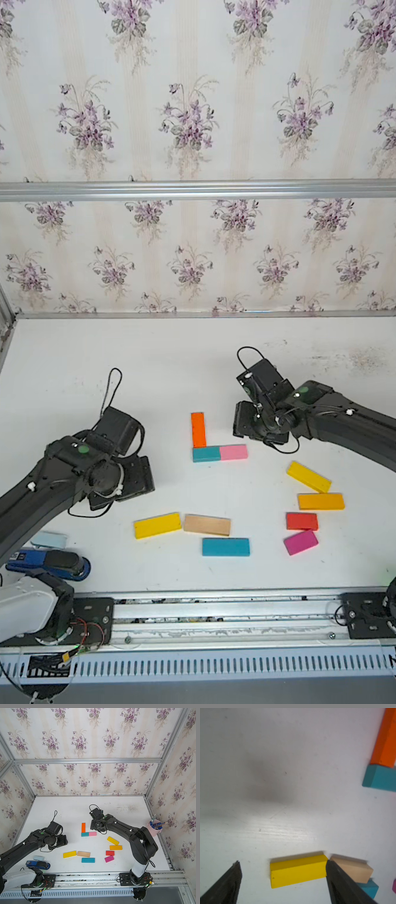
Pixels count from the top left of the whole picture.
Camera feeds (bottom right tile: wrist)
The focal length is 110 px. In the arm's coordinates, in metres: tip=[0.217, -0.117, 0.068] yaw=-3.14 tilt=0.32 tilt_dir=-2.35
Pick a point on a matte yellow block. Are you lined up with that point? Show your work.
Matte yellow block: pixel (297, 871)
Spot straight below the gripper: (276, 832)
Error right in the image ≈ 0.029 m
Error up in the image ≈ -0.056 m
Image right, in the arm's axes = (cos(yaw), sin(yaw)) = (cos(-3.14), sin(-3.14)) = (-1.000, -0.002)
Image up, in the arm's axes = (-sin(yaw), cos(yaw)) = (0.002, -1.000)
Move = error right * image right + error up * image up = 0.029 * (-1.000, -0.002) + (-0.056) * (0.002, -1.000) = (-0.029, 0.056) m
New position = tip + move = (0.217, -0.117) + (-0.029, 0.056) = (0.188, -0.061) m
Length of the move = sqrt((-0.029)^2 + 0.056^2) = 0.063 m
Lined up (within 0.02 m)? 0.063 >= 0.02, so no
